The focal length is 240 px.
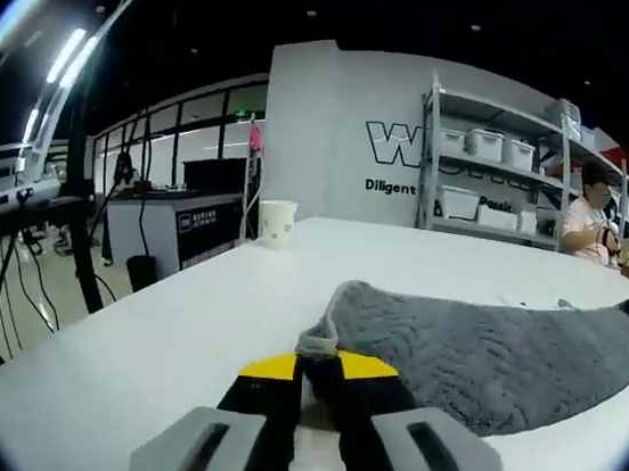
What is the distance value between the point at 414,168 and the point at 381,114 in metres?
0.682

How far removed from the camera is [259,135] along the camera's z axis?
226.9 cm

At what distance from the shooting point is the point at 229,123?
3.146 metres

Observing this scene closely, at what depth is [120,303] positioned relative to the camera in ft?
0.630

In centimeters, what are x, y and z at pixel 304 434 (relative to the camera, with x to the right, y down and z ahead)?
(-0.5, 10.2, 9.3)

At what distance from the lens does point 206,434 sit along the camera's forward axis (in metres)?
0.051

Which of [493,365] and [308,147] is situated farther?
[308,147]

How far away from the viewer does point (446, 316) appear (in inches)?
7.32

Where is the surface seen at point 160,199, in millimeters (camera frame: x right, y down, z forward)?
(-1223, -299, 1614)

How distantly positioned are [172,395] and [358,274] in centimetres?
28.4

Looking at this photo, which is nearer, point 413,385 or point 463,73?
point 413,385

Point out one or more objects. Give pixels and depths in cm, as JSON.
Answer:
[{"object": "paper cup", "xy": [277, 222], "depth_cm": 43.5}, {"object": "white table", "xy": [174, 339], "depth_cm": 15.9}, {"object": "dark grey towel", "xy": [493, 350], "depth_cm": 13.5}]

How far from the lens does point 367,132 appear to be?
233.7 centimetres

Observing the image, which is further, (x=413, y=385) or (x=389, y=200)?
(x=389, y=200)

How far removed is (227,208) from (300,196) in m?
0.762

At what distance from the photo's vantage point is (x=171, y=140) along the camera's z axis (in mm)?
3389

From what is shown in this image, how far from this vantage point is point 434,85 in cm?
153.3

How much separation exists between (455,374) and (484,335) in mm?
62
